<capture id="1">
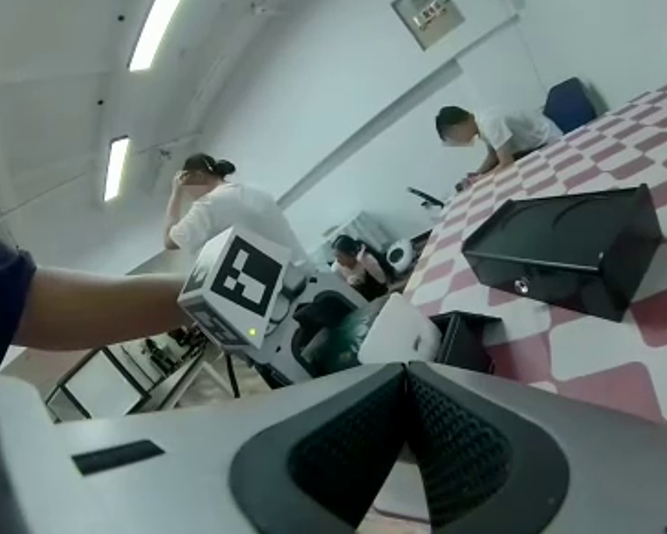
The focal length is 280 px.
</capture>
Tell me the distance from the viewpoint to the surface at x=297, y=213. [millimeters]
Around 2984 millimetres.
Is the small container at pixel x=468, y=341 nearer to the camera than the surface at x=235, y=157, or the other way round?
The nearer one is the small container at pixel x=468, y=341.
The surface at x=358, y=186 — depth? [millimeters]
Estimated at 2479 millimetres.
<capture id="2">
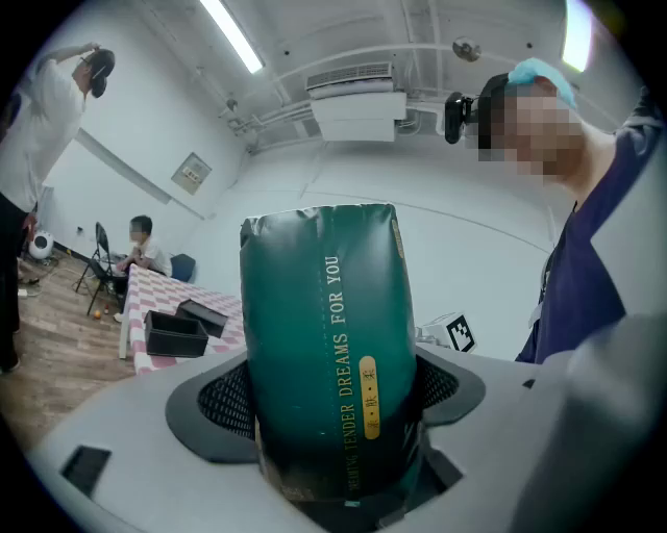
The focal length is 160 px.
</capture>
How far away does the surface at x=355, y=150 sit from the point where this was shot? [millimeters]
Maybe 1288 millimetres.
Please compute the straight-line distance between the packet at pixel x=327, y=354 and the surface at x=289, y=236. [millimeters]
Straight line: 64 millimetres.
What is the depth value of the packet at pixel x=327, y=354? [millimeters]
I'd estimate 72 millimetres.
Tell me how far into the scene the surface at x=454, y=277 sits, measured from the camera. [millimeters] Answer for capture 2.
801 millimetres, roughly.
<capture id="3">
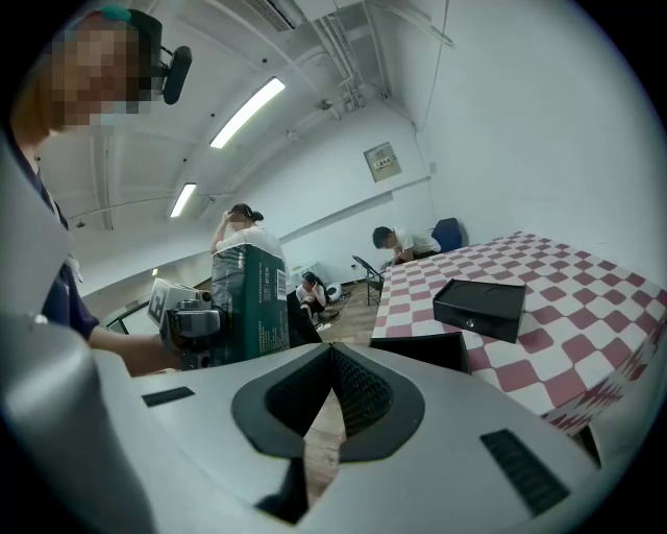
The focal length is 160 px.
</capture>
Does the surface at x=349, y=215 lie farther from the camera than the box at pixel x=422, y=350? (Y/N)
Y
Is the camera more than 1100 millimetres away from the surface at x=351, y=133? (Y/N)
Y
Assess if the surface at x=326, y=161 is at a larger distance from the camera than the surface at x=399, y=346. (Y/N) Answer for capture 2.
Y
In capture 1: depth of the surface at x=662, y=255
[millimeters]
It's about 175 millimetres away.
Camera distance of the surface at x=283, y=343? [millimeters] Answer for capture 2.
It's 74 millimetres away.
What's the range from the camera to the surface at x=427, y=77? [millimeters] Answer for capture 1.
About 1657 millimetres from the camera.
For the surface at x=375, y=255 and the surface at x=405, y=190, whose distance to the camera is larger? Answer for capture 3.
Farther: the surface at x=375, y=255
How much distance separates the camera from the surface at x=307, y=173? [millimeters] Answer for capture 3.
Roughly 1975 millimetres.
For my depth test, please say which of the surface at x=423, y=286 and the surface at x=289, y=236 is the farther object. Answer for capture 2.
The surface at x=423, y=286 is farther.
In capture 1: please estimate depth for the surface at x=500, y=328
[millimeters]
316 millimetres from the camera.
